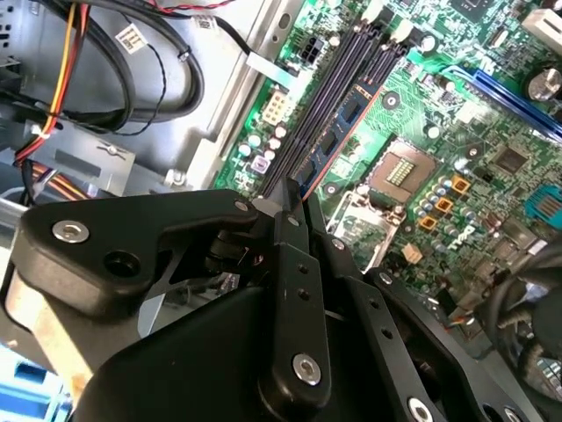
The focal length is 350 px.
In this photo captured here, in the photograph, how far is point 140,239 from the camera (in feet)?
0.248

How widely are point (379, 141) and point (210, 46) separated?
0.434 ft

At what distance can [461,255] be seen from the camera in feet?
0.978

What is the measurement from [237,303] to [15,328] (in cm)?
4.6

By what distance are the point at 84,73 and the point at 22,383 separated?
0.188m

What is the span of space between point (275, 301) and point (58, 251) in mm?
43

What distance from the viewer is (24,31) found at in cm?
21.9

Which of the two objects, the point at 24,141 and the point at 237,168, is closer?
the point at 24,141

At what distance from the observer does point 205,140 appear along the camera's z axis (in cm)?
24.9

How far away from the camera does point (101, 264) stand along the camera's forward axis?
65 mm

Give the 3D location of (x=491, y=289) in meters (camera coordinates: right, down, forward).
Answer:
(0.166, 0.062, 0.271)

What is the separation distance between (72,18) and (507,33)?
0.248 m

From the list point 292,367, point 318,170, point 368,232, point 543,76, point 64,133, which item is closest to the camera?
point 292,367

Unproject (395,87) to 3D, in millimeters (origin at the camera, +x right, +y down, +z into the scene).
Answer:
(76, -81, 228)

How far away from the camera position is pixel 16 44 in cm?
22.0

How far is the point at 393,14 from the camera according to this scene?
7.57 inches

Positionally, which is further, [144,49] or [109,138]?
[109,138]

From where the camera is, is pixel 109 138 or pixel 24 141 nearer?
pixel 24 141

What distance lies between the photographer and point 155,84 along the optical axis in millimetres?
239

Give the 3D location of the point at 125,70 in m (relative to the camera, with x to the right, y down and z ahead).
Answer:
(-0.091, -0.082, 0.202)

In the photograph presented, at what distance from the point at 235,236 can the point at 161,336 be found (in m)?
0.046

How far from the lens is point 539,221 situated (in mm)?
264

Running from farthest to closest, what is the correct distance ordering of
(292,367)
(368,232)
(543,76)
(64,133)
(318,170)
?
(368,232) → (543,76) → (64,133) → (318,170) → (292,367)
